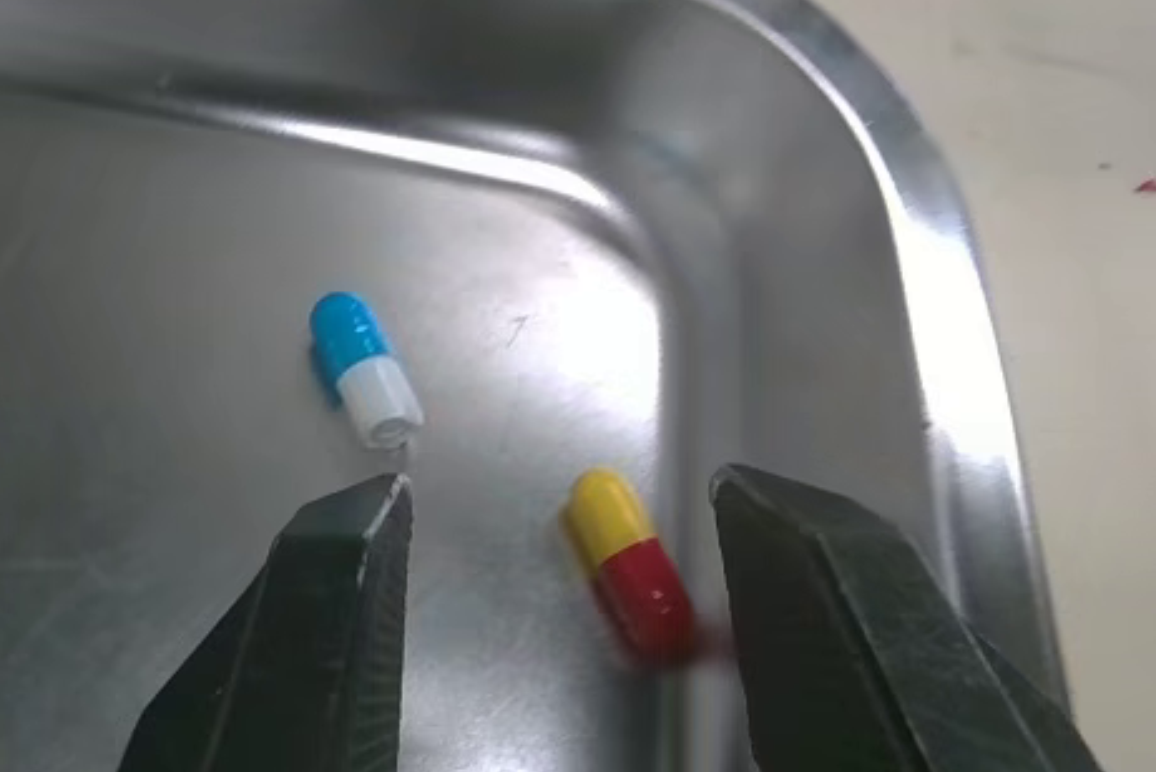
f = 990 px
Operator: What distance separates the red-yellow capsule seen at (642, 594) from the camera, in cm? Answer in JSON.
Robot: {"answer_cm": 10.5}
